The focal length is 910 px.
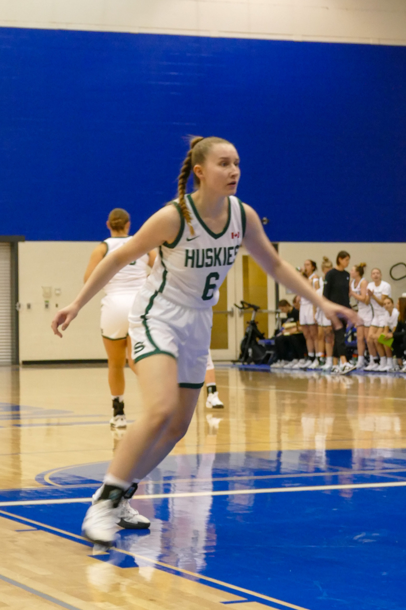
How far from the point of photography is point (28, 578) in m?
2.99

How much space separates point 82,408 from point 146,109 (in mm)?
11499

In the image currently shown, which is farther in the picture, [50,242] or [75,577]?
[50,242]

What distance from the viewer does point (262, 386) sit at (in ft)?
40.8

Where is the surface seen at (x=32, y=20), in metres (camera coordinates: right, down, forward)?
(-3.59, -5.98, 19.17)

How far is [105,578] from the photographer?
2.98 meters

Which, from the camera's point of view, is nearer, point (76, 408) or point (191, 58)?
point (76, 408)

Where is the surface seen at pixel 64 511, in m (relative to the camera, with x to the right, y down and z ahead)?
(-0.64, 0.95, 4.19)

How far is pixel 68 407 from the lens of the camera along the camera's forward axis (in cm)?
973

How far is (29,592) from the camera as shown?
282 cm

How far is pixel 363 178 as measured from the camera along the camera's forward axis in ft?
69.5

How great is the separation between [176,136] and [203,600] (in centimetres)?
1782

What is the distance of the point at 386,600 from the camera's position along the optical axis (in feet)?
8.84

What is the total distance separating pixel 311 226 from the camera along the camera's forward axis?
67.9 ft

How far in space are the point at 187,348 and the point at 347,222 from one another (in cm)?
1778

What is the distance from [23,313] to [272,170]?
640 cm

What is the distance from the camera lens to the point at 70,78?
19.4 metres

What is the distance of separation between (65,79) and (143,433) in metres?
17.1

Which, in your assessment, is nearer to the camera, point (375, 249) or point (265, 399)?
point (265, 399)

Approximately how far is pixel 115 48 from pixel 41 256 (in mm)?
4815

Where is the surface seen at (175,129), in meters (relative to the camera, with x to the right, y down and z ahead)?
(-0.61, -3.85, 19.97)

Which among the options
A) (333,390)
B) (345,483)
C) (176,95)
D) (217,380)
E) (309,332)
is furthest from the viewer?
(176,95)

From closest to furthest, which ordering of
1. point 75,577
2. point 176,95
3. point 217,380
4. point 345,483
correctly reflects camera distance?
point 75,577
point 345,483
point 217,380
point 176,95
